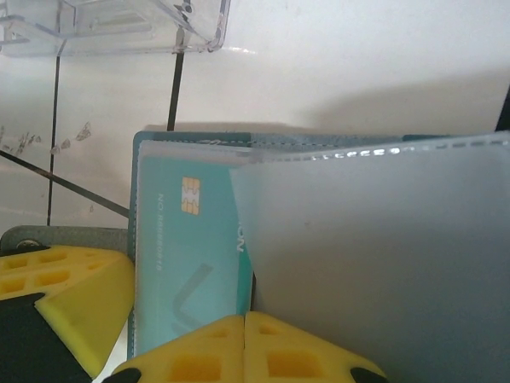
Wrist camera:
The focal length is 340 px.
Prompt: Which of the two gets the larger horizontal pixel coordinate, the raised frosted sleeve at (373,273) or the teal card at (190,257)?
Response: The raised frosted sleeve

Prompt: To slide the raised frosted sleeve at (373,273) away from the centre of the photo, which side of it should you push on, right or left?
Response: Left

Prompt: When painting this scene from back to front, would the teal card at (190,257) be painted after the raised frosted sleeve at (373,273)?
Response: No

